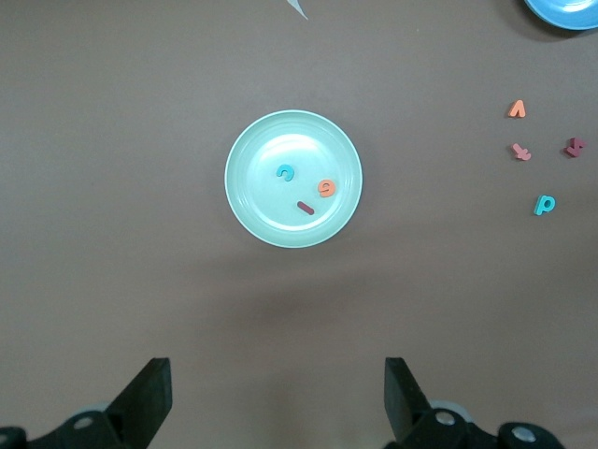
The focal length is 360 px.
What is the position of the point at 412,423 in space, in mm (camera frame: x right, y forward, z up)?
(35, 113, -61)

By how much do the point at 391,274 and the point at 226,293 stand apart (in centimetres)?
26.3

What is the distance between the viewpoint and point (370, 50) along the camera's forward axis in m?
0.519

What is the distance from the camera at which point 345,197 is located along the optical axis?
540 millimetres

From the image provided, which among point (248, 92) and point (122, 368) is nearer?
point (248, 92)

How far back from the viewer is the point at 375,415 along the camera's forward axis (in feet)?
2.035

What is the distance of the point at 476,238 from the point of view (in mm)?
571

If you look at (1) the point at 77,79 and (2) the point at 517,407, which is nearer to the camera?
(1) the point at 77,79

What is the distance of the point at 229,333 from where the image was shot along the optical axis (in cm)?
58.6

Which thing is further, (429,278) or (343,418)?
(343,418)

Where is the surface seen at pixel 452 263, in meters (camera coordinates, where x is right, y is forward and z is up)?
(0.241, 0.577, -0.055)

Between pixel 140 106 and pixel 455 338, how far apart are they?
2.010 feet

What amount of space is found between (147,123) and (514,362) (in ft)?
2.315

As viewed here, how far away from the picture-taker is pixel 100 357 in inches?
23.13

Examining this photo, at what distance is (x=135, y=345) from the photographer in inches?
23.06

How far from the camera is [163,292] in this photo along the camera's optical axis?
1.874 ft

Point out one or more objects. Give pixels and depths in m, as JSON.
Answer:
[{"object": "green plate", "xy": [272, 210], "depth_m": 0.546}]

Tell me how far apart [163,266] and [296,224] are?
218mm
